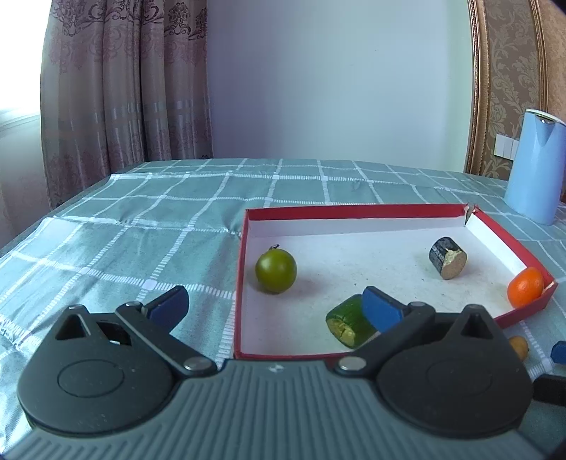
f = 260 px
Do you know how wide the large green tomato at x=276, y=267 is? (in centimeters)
3.4 cm
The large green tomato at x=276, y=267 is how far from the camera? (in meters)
0.204 m
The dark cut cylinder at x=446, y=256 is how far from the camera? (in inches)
8.4 in
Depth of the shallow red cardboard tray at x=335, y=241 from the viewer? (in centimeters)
28.9 cm
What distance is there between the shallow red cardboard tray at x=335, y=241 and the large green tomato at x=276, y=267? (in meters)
0.108 m
